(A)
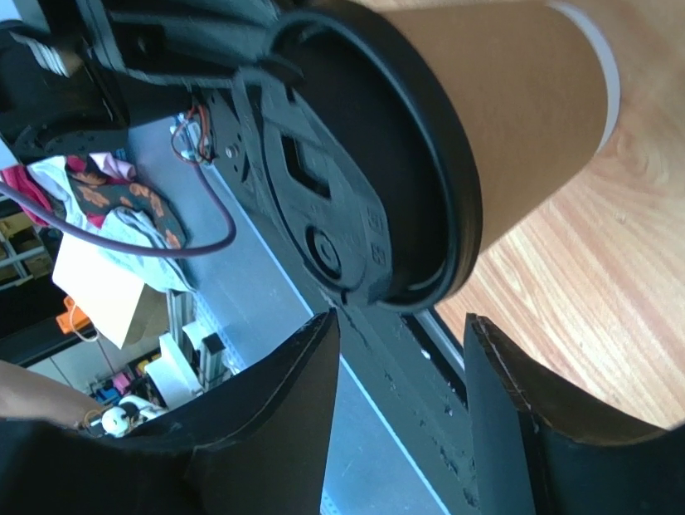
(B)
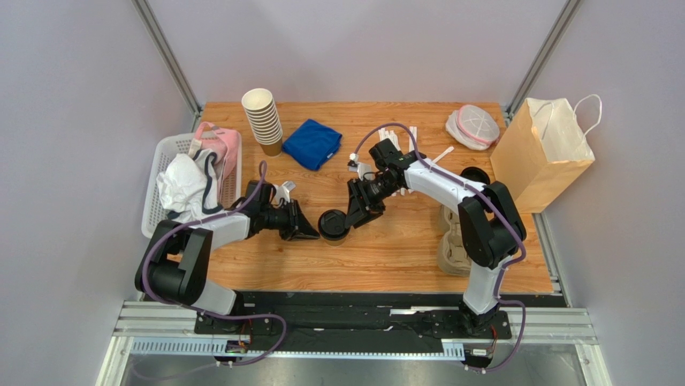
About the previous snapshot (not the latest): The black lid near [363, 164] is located 5.1 centimetres from the end effector's fingertips.
